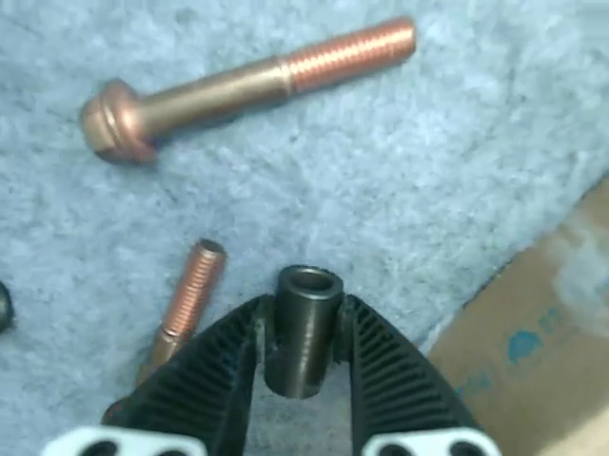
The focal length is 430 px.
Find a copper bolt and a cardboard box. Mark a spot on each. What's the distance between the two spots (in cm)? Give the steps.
Copper bolt: pixel (121, 121), depth: about 9.4 cm
Cardboard box: pixel (523, 353), depth: about 9.9 cm
Gap in the image plane: about 10.4 cm
Depth gap = 9.9 - 9.4 = 0.5 cm
Straight-line distance = sqrt(gap in the image plane^2 + depth gap^2) = sqrt(10.4^2 + 0.5^2) = 10.4 cm
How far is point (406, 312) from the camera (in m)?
0.128
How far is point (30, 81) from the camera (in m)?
0.105
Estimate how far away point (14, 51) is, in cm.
10.2
